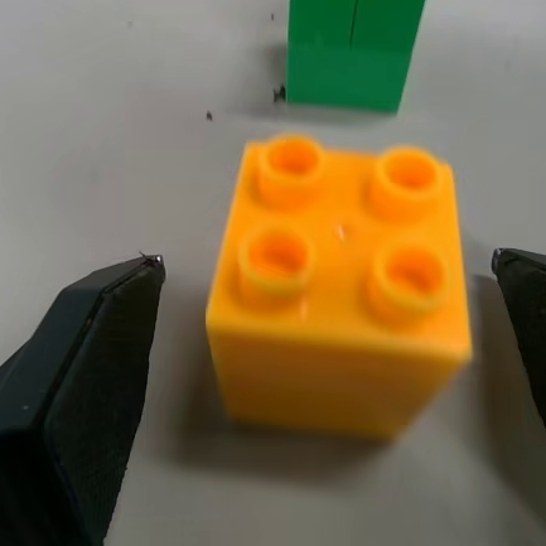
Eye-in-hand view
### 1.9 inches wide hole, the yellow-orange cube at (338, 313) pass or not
Yes.

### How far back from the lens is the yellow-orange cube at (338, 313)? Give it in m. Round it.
The range from the camera to the yellow-orange cube at (338, 313) is 0.06 meters.

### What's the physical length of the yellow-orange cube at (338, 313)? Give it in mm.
Based on the photo, the length of the yellow-orange cube at (338, 313) is estimated at 47 millimeters.

